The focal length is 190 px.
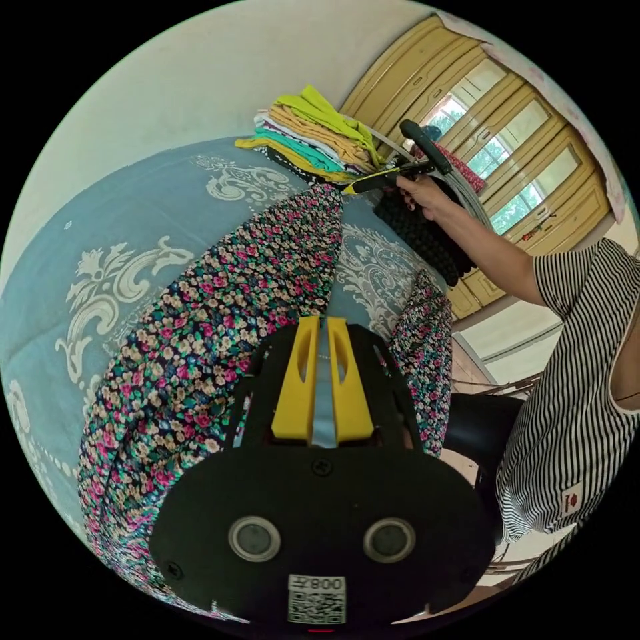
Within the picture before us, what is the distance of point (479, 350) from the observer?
2.013 m

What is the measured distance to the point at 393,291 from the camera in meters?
0.572

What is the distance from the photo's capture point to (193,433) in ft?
0.660

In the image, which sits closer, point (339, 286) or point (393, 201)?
point (339, 286)

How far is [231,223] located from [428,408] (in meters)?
0.705

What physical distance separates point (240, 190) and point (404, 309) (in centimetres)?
63.4

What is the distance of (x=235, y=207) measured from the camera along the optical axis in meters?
0.426

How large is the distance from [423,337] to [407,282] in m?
0.218

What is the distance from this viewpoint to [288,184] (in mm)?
580

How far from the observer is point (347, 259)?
52.9 centimetres

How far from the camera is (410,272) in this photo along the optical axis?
26.77 inches

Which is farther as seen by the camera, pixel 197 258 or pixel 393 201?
pixel 393 201

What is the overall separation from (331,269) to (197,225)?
35.4cm

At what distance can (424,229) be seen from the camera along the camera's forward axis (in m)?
0.724

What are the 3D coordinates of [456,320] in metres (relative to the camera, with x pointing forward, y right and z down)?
(2.047, 1.715, -0.071)

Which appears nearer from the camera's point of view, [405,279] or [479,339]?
[405,279]

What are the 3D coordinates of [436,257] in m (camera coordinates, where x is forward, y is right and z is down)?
(0.765, 0.543, -0.326)

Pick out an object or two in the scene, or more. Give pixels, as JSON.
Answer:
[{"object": "blue patterned bedspread", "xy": [87, 220]}, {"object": "floral pants", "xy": [220, 333]}]
